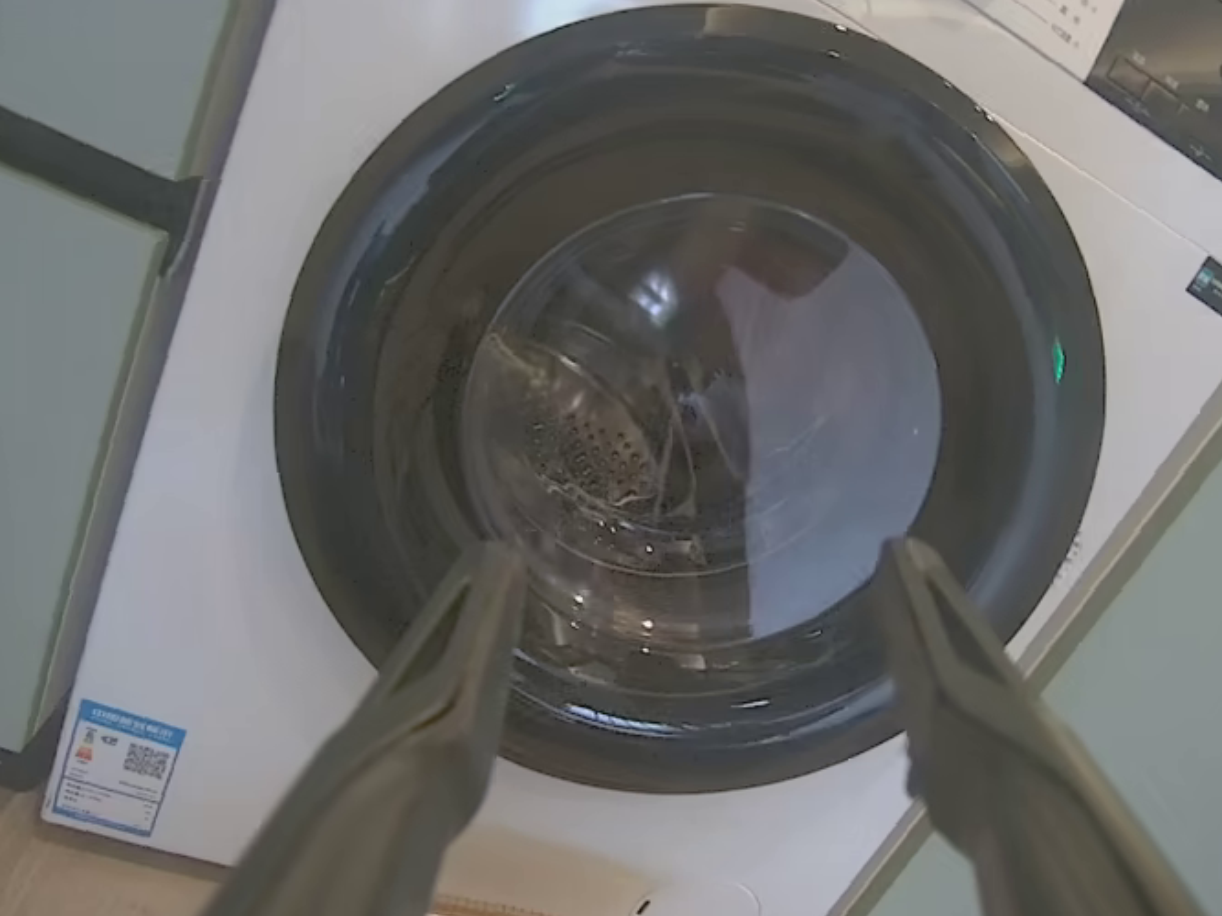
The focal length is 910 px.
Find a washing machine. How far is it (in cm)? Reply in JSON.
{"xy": [792, 163], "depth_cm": 49.4}
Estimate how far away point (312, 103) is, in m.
0.454
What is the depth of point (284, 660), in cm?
58.7
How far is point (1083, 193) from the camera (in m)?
0.538
